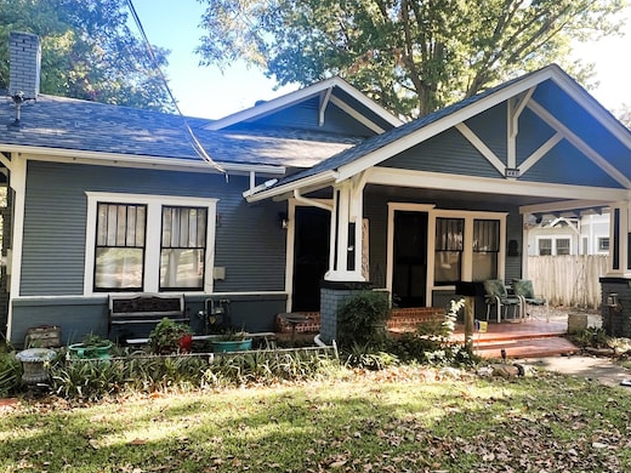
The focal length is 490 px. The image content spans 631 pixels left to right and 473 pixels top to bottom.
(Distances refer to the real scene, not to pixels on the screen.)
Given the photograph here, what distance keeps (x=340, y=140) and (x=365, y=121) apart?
0.88 meters

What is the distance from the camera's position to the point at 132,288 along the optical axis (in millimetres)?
8724

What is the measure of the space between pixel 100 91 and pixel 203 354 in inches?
677

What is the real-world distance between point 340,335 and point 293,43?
1686 centimetres

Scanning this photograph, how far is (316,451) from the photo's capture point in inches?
158

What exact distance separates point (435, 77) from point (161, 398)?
16.0m

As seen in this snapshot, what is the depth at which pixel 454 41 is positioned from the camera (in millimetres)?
18483

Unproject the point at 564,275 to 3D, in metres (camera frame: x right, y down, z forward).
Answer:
(8.53, 1.35, 16.51)

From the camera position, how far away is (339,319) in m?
7.25

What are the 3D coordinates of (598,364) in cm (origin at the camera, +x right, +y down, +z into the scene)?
(459, 207, 779)

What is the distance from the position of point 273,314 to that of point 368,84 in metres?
13.6

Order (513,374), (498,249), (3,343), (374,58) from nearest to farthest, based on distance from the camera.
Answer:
(513,374) < (3,343) < (498,249) < (374,58)

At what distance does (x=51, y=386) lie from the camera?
5.60 m

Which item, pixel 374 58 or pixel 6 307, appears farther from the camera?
pixel 374 58

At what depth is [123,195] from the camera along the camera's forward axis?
860 centimetres

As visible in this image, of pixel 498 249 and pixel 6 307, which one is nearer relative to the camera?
pixel 6 307

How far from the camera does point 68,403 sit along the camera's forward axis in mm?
5274

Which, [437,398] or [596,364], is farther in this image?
[596,364]

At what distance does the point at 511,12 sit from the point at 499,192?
13.0m

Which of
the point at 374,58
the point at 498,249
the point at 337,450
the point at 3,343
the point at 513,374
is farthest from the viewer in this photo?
the point at 374,58

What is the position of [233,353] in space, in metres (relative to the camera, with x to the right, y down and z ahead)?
(-1.11, 1.60, 6.65)

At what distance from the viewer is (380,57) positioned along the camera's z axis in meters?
19.7

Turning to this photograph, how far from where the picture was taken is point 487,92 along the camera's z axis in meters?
7.78
